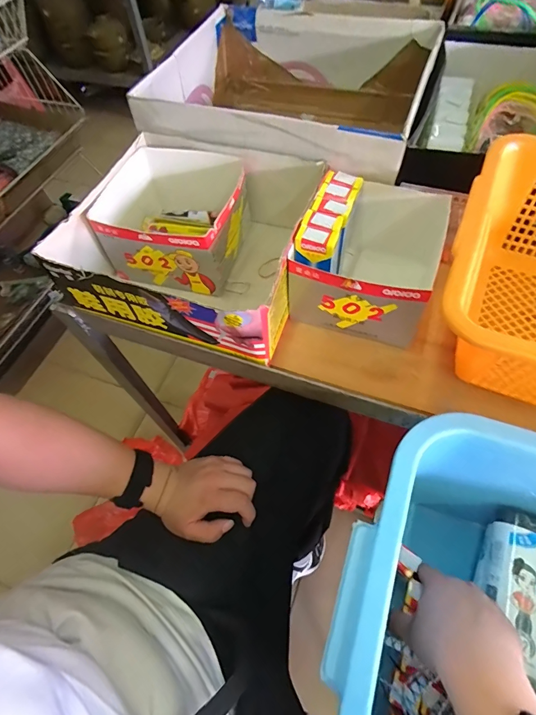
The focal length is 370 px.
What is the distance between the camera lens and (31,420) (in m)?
0.356

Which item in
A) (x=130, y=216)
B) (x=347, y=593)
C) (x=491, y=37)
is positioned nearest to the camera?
(x=347, y=593)

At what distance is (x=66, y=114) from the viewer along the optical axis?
1139 millimetres

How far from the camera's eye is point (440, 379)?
1.290 ft

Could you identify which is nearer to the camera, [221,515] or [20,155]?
[221,515]

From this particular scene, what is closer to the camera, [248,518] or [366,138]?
[366,138]

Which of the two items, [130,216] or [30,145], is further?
[30,145]

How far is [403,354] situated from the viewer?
1.336 feet

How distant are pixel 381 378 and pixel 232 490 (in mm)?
208

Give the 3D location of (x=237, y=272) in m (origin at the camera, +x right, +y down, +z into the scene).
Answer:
(-0.039, -0.110, 0.484)

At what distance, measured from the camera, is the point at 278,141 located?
43.3 centimetres

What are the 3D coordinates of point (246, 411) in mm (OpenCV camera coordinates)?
(-34, 87, 593)

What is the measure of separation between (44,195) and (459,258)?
4.198 ft

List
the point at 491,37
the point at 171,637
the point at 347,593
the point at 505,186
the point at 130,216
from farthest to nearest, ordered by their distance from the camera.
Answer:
the point at 491,37 → the point at 130,216 → the point at 505,186 → the point at 171,637 → the point at 347,593

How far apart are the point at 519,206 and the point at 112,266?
488mm

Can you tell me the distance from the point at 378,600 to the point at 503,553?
213mm

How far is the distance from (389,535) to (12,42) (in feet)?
4.534

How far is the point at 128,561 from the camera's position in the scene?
0.438 metres

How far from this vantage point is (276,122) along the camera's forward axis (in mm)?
411

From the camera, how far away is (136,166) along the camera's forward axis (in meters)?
0.458

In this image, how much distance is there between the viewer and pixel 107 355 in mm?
605

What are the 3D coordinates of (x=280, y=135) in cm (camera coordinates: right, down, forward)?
(1.4, -25.5, 42.7)

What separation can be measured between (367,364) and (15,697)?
355 mm
